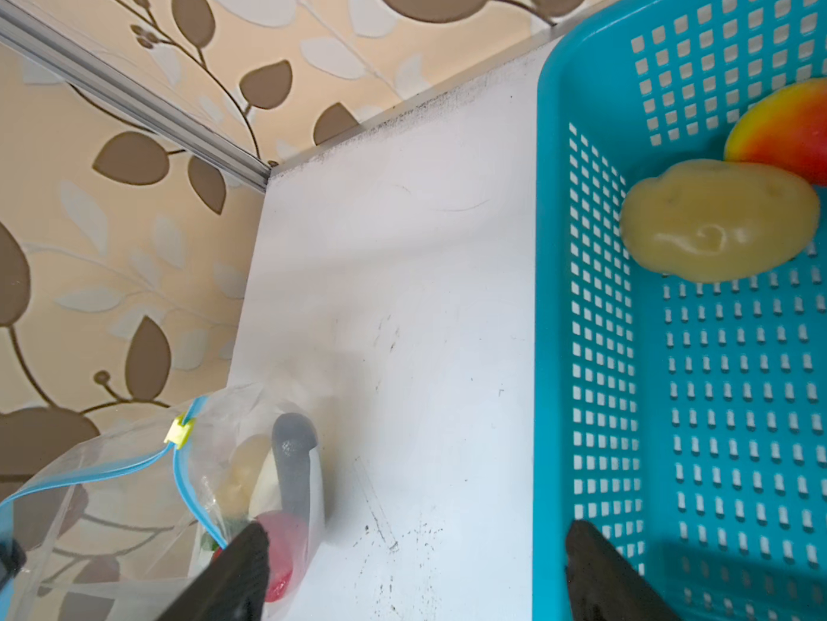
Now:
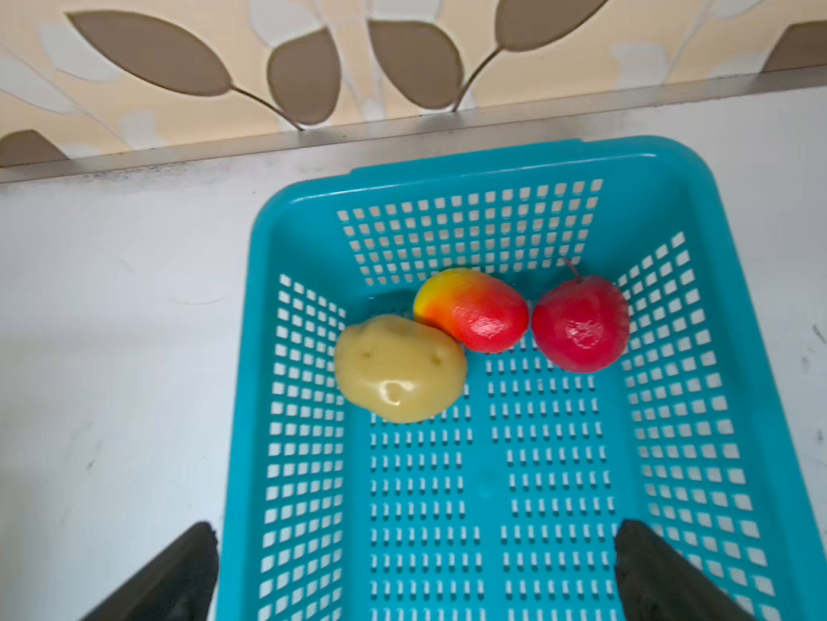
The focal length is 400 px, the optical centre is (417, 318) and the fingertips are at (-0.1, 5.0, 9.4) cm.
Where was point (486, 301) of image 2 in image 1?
out of view
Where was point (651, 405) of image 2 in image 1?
out of view
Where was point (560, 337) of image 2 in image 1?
out of view
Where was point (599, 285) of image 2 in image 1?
out of view
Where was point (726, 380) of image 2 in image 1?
out of view
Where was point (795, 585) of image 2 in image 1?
out of view
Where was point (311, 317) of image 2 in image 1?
[597, 175]
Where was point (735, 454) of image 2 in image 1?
out of view
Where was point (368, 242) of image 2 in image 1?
[664, 78]
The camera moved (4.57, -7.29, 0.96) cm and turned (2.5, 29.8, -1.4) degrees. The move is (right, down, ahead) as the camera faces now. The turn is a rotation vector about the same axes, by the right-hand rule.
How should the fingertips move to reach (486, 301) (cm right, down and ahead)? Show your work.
In image 1: out of view, so can't triangulate
Estimated depth ~ 27.3 cm
Right of the camera = (x - centre x) * depth / focal length = (486 - 417) * 27.3 / 400 = 4.7 cm
Down from the camera = (y - centre y) * depth / focal length = (301 - 318) * 27.3 / 400 = -1.2 cm
From the fingertips = (right, down, depth) - fingertips = (4.7, -1.2, 27.3) - (-0.1, 5.0, 9.4) = (4.8, -6.2, 17.9) cm
Between the fingers? no
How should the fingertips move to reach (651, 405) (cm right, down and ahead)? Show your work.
In image 1: out of view, so can't triangulate
Estimated depth ~ 25.5 cm
Right of the camera ~ 14.9 cm
Down from the camera ~ 5.2 cm
From the fingertips = (right, down, depth) - fingertips = (14.9, 5.2, 25.5) - (-0.1, 5.0, 9.4) = (15.0, 0.2, 16.1) cm
Between the fingers? no
